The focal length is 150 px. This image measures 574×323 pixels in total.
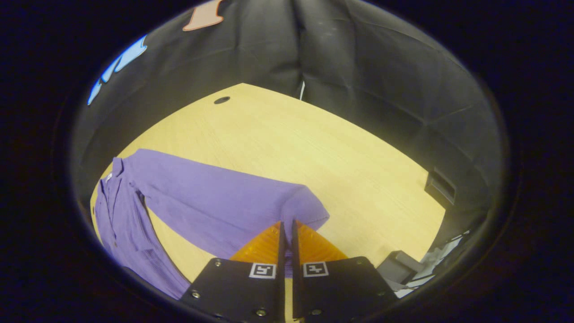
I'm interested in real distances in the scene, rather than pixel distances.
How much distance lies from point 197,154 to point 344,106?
1.731 feet

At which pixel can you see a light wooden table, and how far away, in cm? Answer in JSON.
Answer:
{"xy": [314, 148], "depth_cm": 23.0}

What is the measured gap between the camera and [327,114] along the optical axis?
29.6cm

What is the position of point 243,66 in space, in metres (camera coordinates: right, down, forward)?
(-0.178, -0.447, 0.422)

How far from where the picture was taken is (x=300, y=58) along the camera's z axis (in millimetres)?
442

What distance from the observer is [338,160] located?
210mm

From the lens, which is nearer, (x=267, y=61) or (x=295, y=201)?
(x=295, y=201)

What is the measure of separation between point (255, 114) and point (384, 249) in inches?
14.49

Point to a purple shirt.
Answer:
(134,215)

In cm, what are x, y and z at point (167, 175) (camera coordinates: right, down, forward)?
(-22.1, 2.1, 19.5)

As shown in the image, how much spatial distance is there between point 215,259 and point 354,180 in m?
0.189

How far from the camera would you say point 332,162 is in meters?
0.208

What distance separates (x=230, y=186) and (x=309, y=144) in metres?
0.144

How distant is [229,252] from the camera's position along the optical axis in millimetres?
126

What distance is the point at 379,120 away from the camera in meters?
0.425

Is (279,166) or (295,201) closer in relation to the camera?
(295,201)

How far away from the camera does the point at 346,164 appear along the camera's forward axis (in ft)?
0.668

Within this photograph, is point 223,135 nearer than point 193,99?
Yes

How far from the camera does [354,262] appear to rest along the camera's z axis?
2.37 inches
